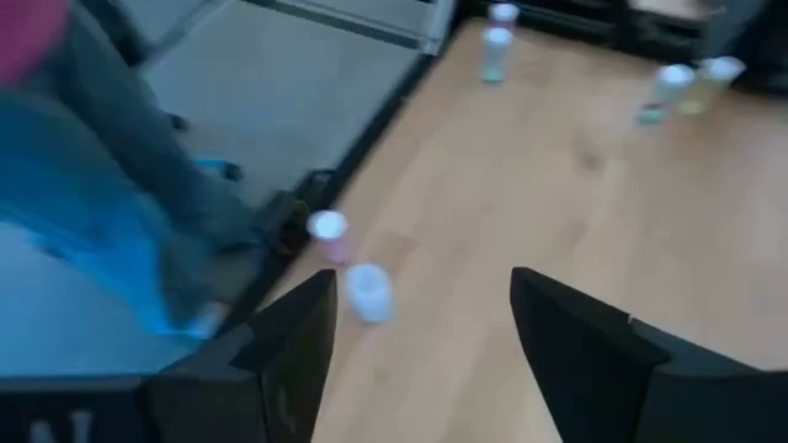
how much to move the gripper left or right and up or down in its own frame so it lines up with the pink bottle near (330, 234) 6.3 centimeters to the left, then 7.4 centimeters down
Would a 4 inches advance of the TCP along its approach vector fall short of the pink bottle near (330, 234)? yep
